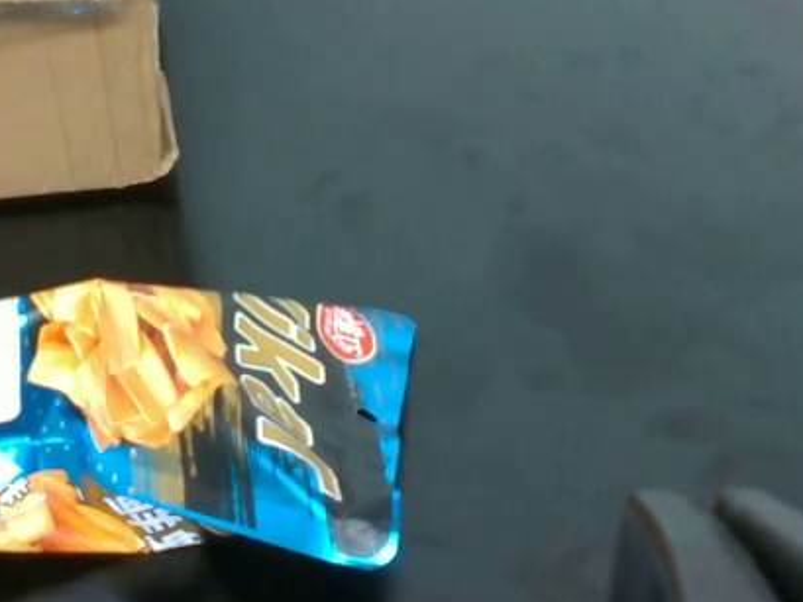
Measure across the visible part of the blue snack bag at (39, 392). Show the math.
Actual size ~ 7.8 cm
Endpoints: (39, 293), (40, 550)
Apparent size = sqrt((40 - 39)**2 + (550 - 293)**2) = 257 px
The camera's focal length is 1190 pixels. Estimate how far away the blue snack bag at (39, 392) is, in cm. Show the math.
Depth = focal length * actual size / apparent size = 1190 * 7.8 / 257 = 36.1 cm
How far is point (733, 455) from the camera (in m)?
0.383
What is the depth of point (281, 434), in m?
0.338
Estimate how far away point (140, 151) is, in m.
0.480
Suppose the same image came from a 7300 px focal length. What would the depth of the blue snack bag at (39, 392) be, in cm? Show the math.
Depth = focal length * actual size / apparent size = 7300 * 7.8 / 257 = 221.6 cm
